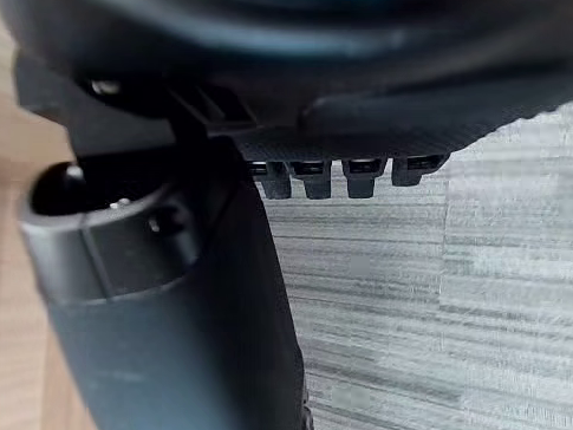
Comparing how far the spot at [398, 64] and the spot at [412, 287] are from the camera, the nearer is the spot at [398, 64].
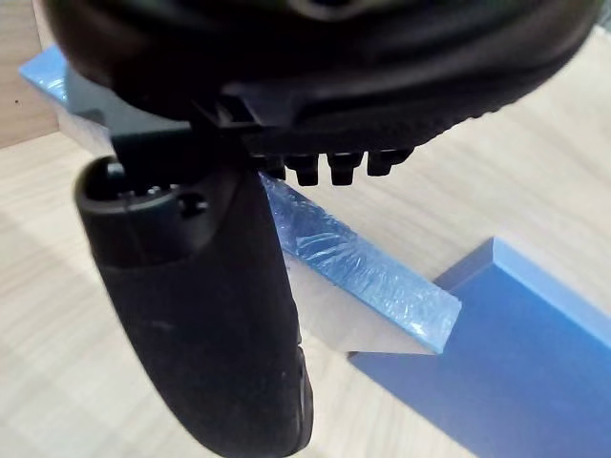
Comparing how far the spot at [72, 431] and the spot at [274, 371] are from the camera, the nearer is the spot at [274, 371].
